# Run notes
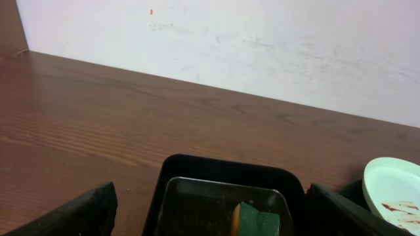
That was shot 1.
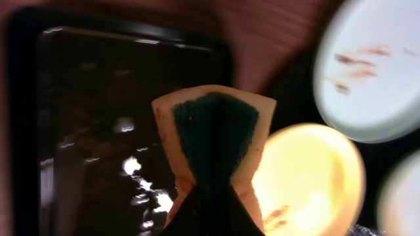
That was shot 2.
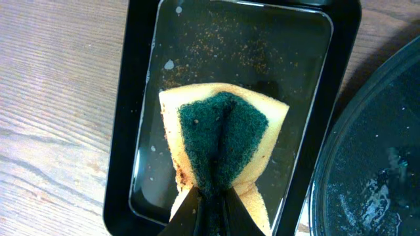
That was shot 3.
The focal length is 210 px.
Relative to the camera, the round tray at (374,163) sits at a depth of 7.6 inches.
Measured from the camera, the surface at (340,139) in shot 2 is 9.8 inches away.
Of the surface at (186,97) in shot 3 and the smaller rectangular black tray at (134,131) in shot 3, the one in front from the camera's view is the surface at (186,97) in shot 3.
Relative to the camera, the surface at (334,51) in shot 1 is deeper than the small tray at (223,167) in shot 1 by 8.7 inches.
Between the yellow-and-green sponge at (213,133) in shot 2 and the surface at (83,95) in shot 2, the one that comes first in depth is the yellow-and-green sponge at (213,133) in shot 2.
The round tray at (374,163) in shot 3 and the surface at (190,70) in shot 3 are 7.8 inches apart.
